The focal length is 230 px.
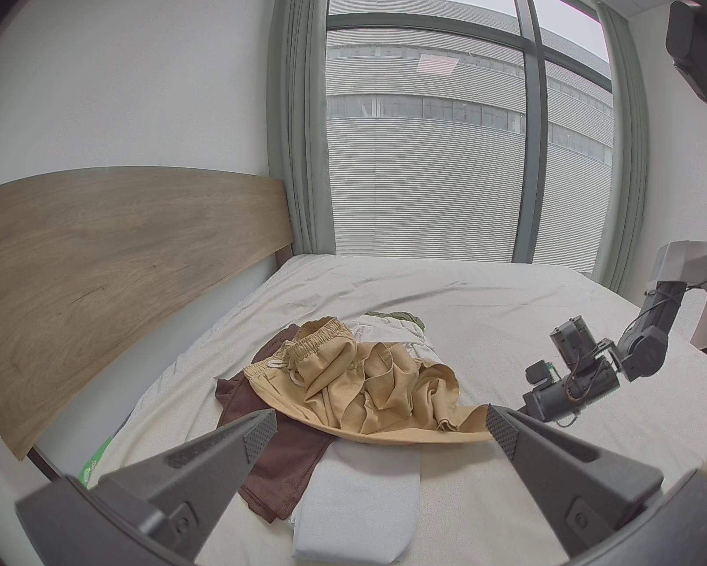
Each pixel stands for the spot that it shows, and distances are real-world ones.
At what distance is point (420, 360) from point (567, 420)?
12.83 inches

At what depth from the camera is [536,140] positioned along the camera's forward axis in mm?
1077

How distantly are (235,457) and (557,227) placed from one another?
1.947 m

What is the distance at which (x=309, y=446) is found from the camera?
0.276 metres

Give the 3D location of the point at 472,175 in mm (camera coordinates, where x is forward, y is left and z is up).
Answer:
(1308, -766, 723)

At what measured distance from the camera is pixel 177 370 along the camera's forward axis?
455 millimetres

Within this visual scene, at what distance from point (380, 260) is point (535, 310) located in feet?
2.754

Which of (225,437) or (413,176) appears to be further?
(413,176)

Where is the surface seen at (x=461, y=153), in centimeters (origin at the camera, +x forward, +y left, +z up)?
(126.9, -68.0, 85.2)

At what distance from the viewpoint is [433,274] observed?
107.0cm

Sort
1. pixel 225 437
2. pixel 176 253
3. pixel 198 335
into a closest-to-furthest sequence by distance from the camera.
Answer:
1. pixel 225 437
2. pixel 176 253
3. pixel 198 335

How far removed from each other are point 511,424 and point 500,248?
1.718 metres

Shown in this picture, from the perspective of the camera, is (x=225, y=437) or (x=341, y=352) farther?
(x=341, y=352)

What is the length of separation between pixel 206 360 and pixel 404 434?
48.4 centimetres

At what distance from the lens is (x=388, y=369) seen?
0.380 meters

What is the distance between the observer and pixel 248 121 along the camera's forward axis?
97.9 centimetres

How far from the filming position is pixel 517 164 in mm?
1238

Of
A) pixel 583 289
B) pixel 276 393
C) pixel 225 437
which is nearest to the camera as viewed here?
pixel 225 437

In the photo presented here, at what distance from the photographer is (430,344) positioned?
54.8 centimetres

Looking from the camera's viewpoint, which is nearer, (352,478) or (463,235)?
(352,478)

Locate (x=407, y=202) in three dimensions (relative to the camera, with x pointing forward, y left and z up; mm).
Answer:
(1411, -340, 522)

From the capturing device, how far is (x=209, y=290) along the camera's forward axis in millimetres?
680

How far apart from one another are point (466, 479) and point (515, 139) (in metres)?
1.847
